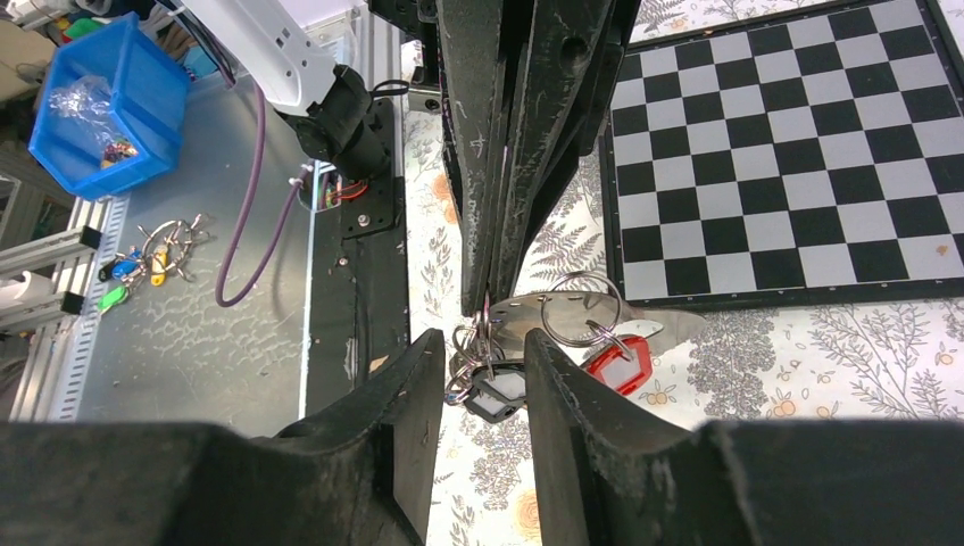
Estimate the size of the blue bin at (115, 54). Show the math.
Real span ≈ 24.5 cm
Edge pixels: (30, 150), (186, 75)
Span in pixels = √((186 - 30)² + (150 - 75)²) = 173 px
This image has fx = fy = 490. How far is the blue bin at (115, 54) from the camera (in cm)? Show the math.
Distance from the camera = focal length × real span / span in pixels = 490 × 24.5 / 173 = 69.4 cm
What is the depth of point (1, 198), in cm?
184.9
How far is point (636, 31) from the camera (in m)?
0.574
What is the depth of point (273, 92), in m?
0.457
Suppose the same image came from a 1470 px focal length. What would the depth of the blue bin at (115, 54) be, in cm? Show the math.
Distance from the camera = focal length × real span / span in pixels = 1470 × 24.5 / 173 = 208.2 cm
